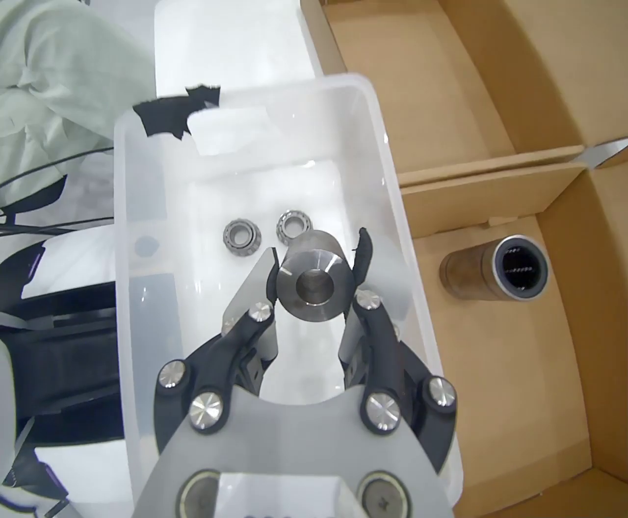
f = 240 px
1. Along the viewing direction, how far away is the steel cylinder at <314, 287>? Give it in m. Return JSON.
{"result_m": 0.112}
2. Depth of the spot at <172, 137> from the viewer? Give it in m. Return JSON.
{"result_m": 0.194}
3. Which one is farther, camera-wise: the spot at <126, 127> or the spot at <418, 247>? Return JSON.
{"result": "spot at <418, 247>"}
